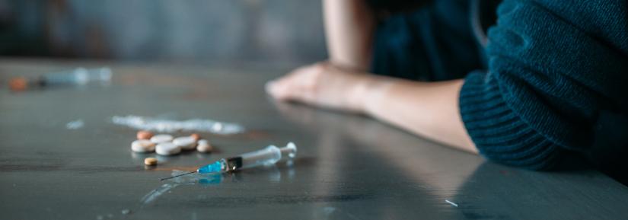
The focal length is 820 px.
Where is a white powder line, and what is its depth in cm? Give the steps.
Location: (178, 124)
Endpoints: (111, 121), (243, 129)
Apparent span = sqrt((243 - 111)^2 + (129 - 121)^2) = 132 px
Real span ≈ 10.9 cm
Distance from the camera = focal length * real span / apparent span = 820 * 10.9 / 132 = 67.7 cm
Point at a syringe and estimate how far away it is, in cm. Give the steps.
Location: (247, 161)
Endpoints: (162, 179), (296, 148)
Apparent span = sqrt((296 - 162)^2 + (179 - 148)^2) = 138 px
Real span ≈ 9.4 cm
Distance from the camera = focal length * real span / apparent span = 820 * 9.4 / 138 = 55.9 cm
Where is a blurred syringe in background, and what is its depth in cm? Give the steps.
Location: (62, 78)
Endpoints: (8, 84), (110, 73)
Apparent span = sqrt((110 - 8)^2 + (84 - 73)^2) = 103 px
Real span ≈ 11.0 cm
Distance from the camera = focal length * real span / apparent span = 820 * 11.0 / 103 = 87.6 cm
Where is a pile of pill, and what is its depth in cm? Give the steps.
Location: (168, 144)
Endpoints: (131, 143), (211, 145)
Apparent span = sqrt((211 - 131)^2 + (145 - 143)^2) = 80 px
Real span ≈ 5.7 cm
Distance from the camera = focal length * real span / apparent span = 820 * 5.7 / 80 = 58.4 cm
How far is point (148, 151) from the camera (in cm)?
58.0
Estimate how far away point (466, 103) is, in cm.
59.5
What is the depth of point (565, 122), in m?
0.549
